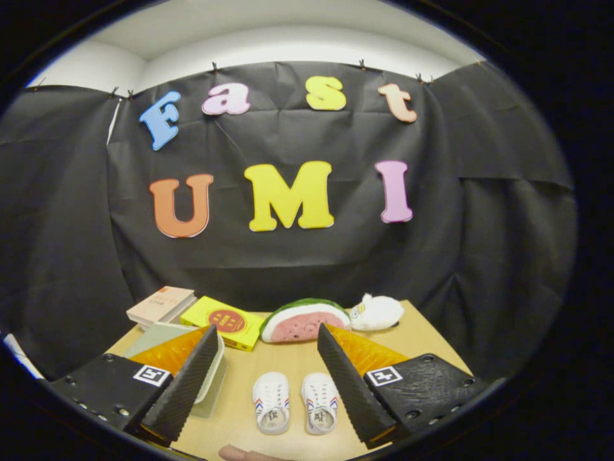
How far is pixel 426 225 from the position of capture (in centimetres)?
83.2

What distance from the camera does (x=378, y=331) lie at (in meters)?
0.59

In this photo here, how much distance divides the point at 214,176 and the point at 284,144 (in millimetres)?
326

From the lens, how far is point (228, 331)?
0.51 m

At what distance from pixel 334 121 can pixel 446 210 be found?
2.269 ft

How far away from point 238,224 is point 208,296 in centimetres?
40.8

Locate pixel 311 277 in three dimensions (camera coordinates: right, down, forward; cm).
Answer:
(2.3, 21.7, 81.7)

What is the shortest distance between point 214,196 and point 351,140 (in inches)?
24.94

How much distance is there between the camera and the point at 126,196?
693 millimetres

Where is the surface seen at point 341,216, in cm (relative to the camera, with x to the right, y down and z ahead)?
(13.5, -6.4, 80.3)

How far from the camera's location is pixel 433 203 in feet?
2.68

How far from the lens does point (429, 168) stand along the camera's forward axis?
802 millimetres

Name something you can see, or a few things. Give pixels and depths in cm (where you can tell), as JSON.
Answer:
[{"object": "yellow book", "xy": [226, 322], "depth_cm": 54.9}, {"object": "storage box", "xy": [167, 336]}, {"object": "small white plush toy", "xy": [377, 312], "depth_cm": 58.2}, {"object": "plush watermelon slice", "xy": [304, 319], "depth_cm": 56.3}, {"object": "pale book", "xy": [160, 305], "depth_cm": 52.2}]

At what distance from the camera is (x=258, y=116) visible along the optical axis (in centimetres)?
74.1

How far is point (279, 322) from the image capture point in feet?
1.83
